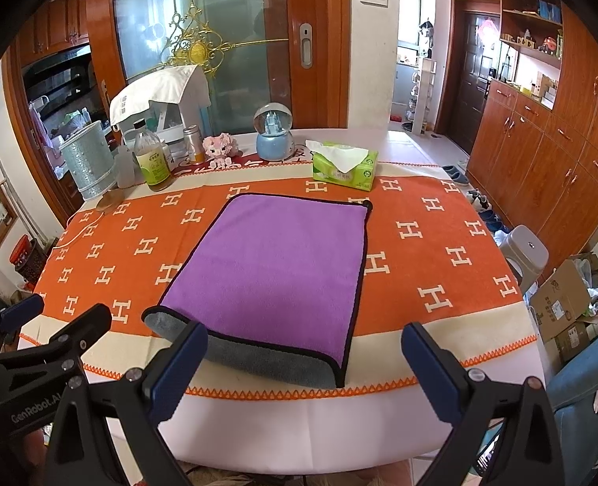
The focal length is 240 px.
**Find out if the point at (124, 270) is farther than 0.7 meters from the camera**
Nope

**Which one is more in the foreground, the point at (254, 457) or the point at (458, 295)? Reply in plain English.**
When the point at (254, 457) and the point at (458, 295) are compared by distance to the camera, the closer is the point at (254, 457).

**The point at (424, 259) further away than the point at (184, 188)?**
Nope

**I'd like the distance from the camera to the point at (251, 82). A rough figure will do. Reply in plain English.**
The image puts the point at (251, 82) at a depth of 0.70 meters.

